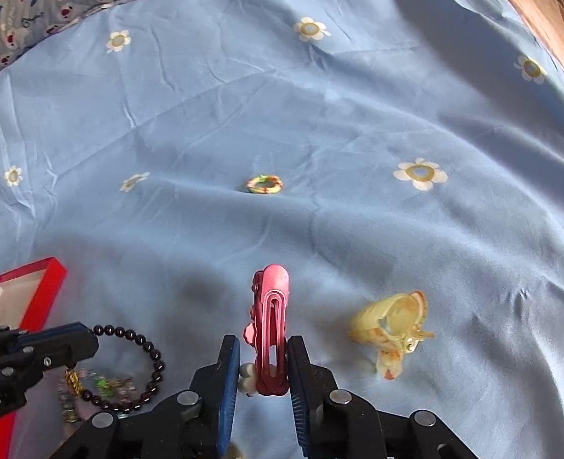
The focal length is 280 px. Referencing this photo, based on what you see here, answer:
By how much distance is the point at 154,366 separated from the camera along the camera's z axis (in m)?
0.147

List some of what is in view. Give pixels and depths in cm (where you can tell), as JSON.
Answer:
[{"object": "blue bedsheet", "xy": [346, 116], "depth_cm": 31.1}, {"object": "small multicoloured ring", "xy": [264, 183]}, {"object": "red hair clip", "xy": [271, 332], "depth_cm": 11.7}]

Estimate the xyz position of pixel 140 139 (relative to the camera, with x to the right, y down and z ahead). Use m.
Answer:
(-0.210, -0.144, 0.378)

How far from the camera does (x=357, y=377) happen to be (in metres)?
0.118

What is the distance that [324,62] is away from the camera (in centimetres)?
34.3

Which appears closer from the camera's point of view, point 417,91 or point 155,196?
point 155,196

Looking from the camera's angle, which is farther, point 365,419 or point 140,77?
point 140,77

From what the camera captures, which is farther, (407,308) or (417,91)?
(417,91)

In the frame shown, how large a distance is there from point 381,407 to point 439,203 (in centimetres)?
14.8

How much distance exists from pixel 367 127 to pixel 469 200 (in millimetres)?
151

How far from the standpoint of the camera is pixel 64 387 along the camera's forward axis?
0.135 meters

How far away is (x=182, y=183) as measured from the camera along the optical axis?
11.20 inches

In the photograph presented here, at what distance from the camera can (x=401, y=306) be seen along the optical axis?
0.353 feet

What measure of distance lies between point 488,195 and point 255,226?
0.608ft

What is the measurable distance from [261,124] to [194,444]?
335 mm

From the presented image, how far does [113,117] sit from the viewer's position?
0.387 metres

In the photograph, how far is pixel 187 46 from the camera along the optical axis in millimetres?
365

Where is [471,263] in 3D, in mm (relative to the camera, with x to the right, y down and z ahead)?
(105, 15, 130)
